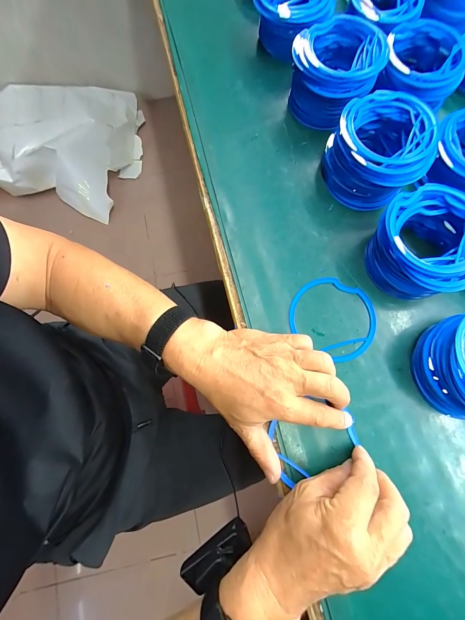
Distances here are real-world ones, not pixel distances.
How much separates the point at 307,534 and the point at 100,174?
4.476 feet

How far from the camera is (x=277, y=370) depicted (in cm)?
24.8

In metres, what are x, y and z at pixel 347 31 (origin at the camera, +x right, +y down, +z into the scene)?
(0.139, -0.339, 0.327)

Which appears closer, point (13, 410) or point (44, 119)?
point (13, 410)

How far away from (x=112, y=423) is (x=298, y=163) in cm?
45.9

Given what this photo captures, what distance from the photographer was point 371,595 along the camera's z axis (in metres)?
0.242

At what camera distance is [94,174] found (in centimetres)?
113.5

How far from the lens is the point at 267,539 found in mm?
224

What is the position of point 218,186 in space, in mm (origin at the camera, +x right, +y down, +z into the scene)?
(-18, -159, 347)

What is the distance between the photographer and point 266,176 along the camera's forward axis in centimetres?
34.9

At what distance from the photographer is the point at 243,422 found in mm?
250

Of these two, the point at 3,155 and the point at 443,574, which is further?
the point at 3,155

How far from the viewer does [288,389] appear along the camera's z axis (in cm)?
24.1

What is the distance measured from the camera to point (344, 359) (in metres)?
0.291

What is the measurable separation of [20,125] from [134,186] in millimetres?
480

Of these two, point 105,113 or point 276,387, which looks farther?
point 105,113

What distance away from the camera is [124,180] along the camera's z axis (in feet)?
4.006

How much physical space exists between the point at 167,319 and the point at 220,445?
38.1cm

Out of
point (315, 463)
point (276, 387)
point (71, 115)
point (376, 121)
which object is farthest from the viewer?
point (71, 115)

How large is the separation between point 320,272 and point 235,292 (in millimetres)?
101

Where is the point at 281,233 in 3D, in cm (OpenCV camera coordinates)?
(6.0, -9.3, 32.8)

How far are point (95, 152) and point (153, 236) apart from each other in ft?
1.316

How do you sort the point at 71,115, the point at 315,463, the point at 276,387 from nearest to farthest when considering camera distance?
the point at 276,387 < the point at 315,463 < the point at 71,115
